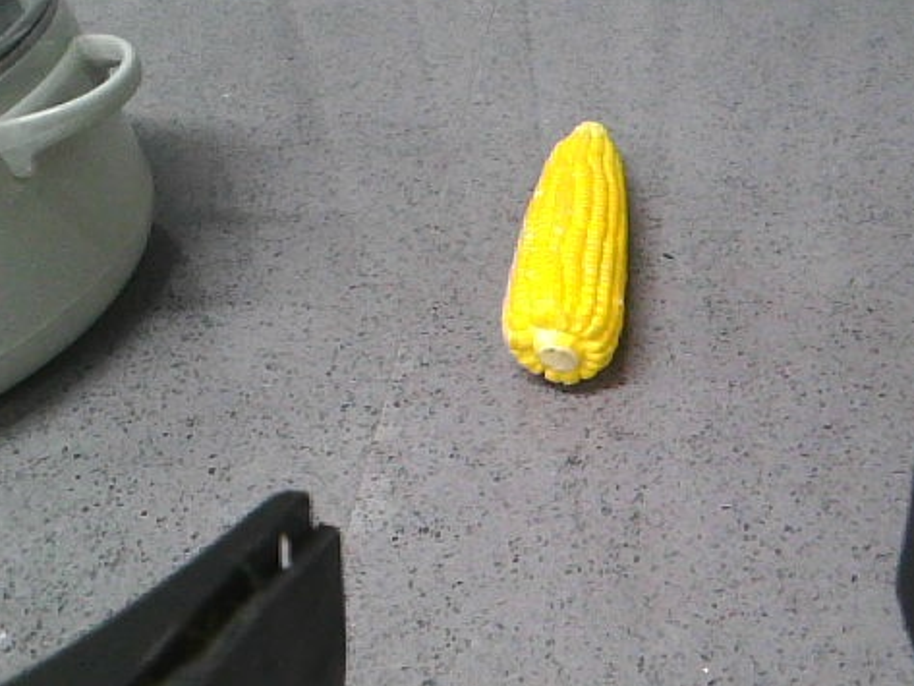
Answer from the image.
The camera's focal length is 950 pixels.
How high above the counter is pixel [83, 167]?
85 millimeters
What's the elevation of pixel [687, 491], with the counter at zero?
0 millimeters
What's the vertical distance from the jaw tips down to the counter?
206 millimeters
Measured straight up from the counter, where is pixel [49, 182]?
91 millimeters
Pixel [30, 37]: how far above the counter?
138 millimeters
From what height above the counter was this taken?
308 millimeters
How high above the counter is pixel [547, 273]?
46 millimeters
